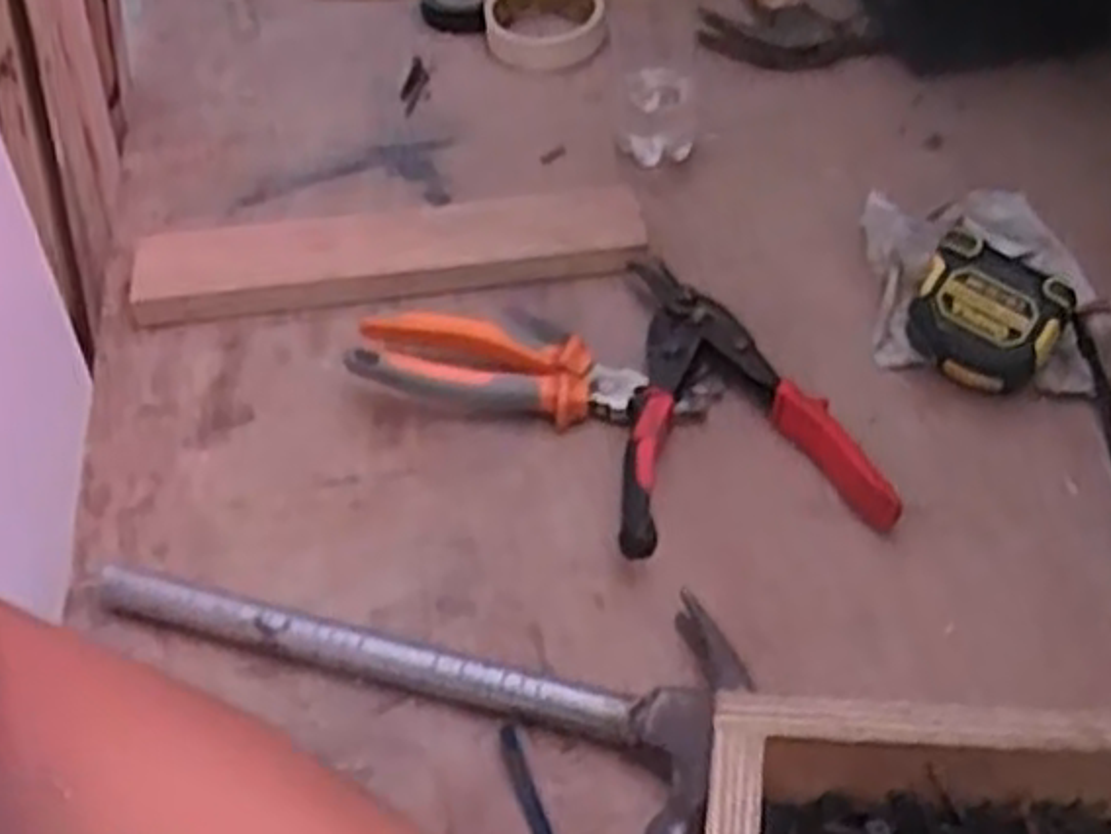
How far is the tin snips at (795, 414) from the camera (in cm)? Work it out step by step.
Edge pixels: (649, 259), (649, 557)
Actual size across the line of sight ≈ 16.3 cm
Size in the image = 557 - 259 = 298 px
Focal length ≈ 1350 px
Distance = focal length · actual size / size in the image = 1350 · 16.3 / 298 = 73.8 cm
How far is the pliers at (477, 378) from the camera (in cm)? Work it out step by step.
Edge pixels: (358, 326), (637, 393)
Actual size across the line of sight ≈ 15.8 cm
Size in the image = √((637 - 358)² + (393 - 326)²) = 287 px
Distance = focal length · actual size / size in the image = 1350 · 15.8 / 287 = 74.3 cm
